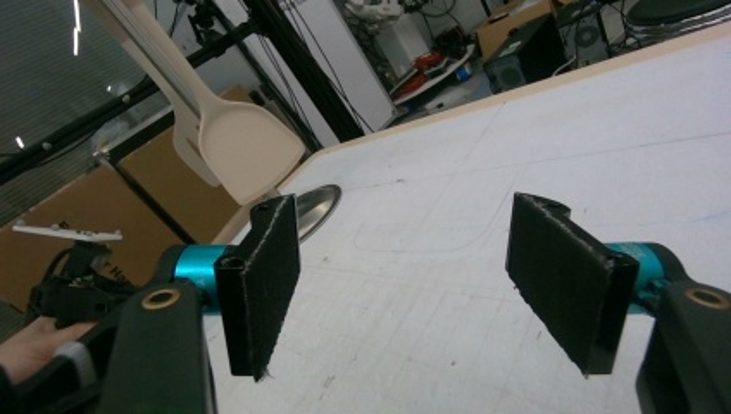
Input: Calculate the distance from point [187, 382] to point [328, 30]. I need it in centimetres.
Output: Best guess: 265.3cm.
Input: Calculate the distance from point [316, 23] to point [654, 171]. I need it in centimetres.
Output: Best guess: 248.0cm.
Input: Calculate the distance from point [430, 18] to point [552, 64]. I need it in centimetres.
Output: Best guess: 202.2cm.
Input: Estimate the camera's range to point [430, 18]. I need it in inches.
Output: Depth: 131.0in.
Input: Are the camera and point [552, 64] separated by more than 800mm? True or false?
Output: true
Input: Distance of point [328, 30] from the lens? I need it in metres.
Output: Maybe 2.420m.
